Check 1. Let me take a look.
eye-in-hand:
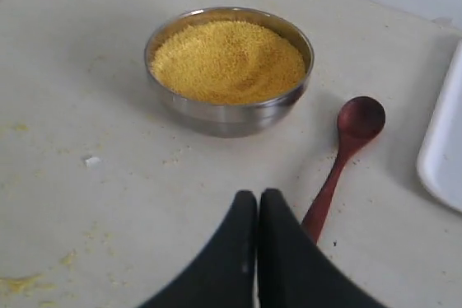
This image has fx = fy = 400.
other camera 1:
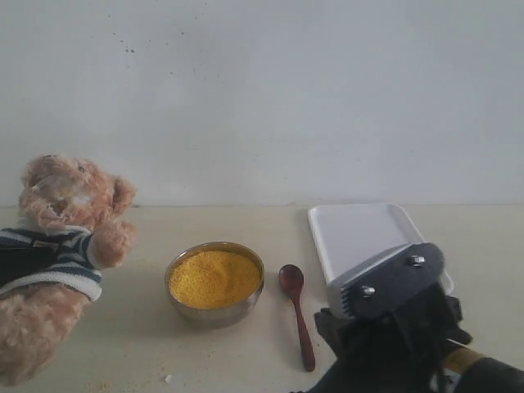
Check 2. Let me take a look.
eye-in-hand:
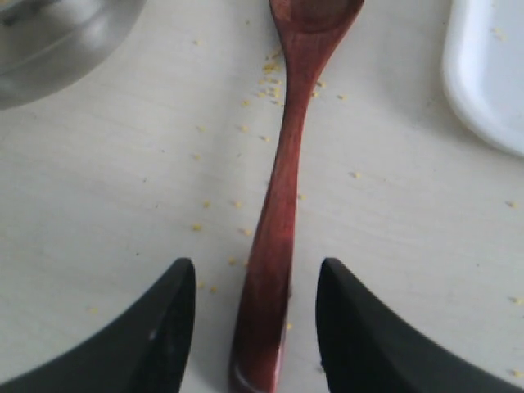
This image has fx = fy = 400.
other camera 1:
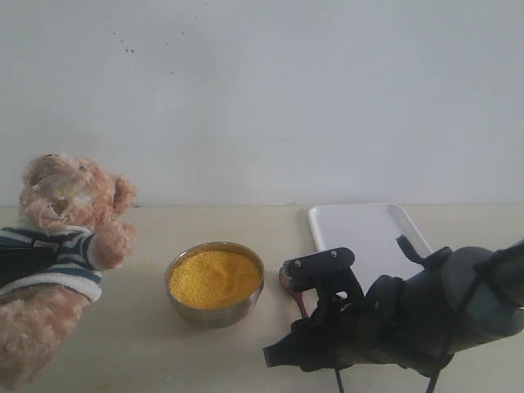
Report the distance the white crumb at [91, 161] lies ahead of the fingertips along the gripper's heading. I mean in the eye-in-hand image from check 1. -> Estimated 18.9 cm.
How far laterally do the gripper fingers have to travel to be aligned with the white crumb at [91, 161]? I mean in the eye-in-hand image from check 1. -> 13.2 cm to the left, roughly.
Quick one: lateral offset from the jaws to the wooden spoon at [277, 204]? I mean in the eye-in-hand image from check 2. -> Close to 0.7 cm to the right.
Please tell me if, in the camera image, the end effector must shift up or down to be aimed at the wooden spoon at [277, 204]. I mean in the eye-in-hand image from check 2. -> That's a move up.
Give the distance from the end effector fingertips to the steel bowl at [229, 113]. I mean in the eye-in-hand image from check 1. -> It's 17.6 cm.
